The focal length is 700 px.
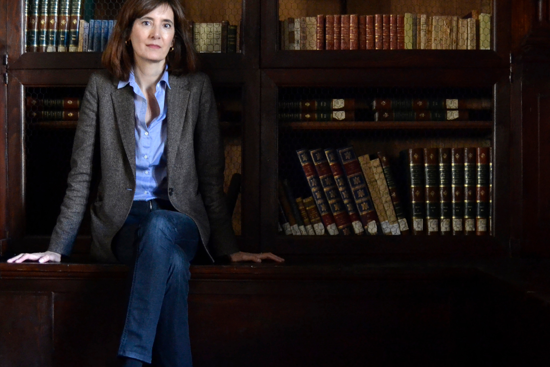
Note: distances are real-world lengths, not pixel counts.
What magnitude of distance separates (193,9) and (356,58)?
65 cm

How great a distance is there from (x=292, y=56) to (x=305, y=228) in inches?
24.9

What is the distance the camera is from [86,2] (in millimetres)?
2667

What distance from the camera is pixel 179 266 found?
77.8 inches

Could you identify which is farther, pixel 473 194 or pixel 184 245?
pixel 473 194

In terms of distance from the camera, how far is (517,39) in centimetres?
255

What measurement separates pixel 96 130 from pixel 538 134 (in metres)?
1.54

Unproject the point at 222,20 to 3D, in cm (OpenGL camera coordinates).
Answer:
(-20, 61, -264)

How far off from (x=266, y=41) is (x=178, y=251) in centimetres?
94

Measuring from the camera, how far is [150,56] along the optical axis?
2.30m

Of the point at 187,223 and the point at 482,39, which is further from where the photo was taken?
the point at 482,39

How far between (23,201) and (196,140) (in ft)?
2.39

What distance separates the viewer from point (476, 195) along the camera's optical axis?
259 centimetres

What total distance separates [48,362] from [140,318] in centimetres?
55

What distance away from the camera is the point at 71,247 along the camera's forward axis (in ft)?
7.45

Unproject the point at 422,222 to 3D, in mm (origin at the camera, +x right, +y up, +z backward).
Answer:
(548, -146, -2604)

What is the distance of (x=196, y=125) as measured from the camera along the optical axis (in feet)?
7.84

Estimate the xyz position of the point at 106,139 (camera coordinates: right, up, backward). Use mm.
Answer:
(-548, 141, -2302)

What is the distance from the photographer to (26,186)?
8.61ft

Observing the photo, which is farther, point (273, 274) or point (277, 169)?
point (277, 169)

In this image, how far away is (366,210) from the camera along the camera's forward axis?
2.62 metres
